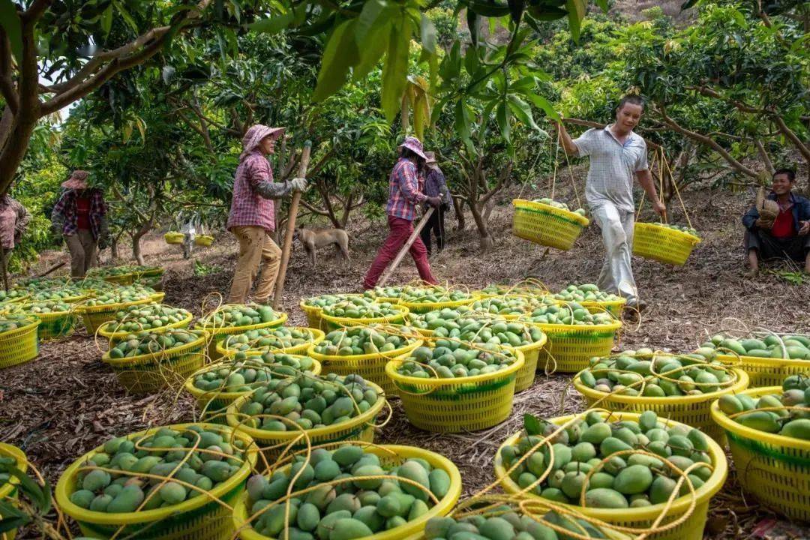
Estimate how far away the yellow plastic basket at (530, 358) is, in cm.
287.9
